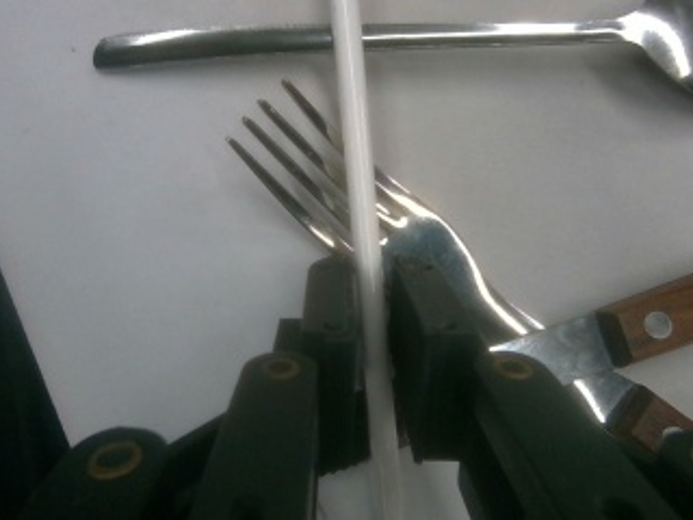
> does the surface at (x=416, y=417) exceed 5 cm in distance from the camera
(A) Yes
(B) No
A
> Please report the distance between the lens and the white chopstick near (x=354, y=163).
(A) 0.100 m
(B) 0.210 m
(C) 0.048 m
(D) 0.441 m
A
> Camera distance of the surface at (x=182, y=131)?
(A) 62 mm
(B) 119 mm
B
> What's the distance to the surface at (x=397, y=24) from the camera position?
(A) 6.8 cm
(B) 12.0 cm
B
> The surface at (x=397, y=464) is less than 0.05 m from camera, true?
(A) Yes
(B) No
B
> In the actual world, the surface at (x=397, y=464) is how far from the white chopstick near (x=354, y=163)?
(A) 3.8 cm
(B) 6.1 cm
B
